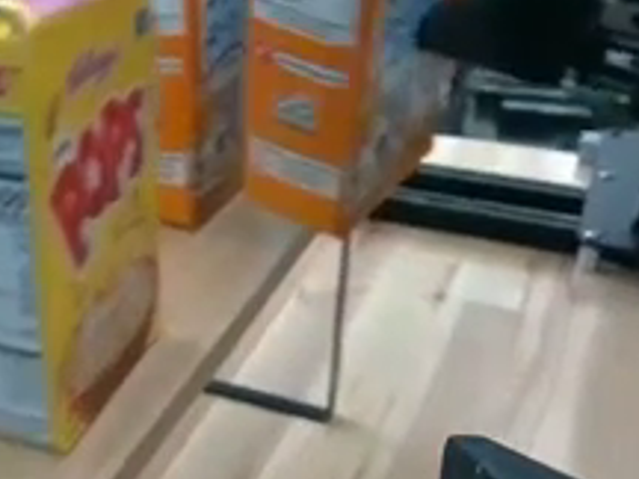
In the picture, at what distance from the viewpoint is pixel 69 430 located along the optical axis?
0.853 ft

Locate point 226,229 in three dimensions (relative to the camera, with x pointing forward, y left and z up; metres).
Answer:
(0.394, 0.039, 0.004)

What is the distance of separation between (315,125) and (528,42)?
0.099 metres

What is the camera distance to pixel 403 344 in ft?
1.958

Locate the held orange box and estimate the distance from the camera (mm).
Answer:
(365, 16), 297 mm

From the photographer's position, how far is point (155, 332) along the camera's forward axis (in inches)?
12.45

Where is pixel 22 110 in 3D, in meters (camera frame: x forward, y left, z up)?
(0.215, 0.068, 0.030)

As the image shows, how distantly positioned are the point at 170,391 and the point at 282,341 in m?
0.299

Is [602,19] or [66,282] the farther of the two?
[602,19]

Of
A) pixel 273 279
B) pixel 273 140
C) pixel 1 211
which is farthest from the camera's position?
pixel 273 279

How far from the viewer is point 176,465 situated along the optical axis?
48.1 cm

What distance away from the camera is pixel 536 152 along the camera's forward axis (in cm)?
87.4

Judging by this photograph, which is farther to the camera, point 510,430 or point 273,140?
point 510,430

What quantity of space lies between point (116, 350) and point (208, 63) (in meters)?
0.131

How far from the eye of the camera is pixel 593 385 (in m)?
0.572

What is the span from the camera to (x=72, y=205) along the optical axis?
0.792ft

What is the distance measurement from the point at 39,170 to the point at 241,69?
0.187 meters

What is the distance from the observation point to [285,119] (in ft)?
1.088
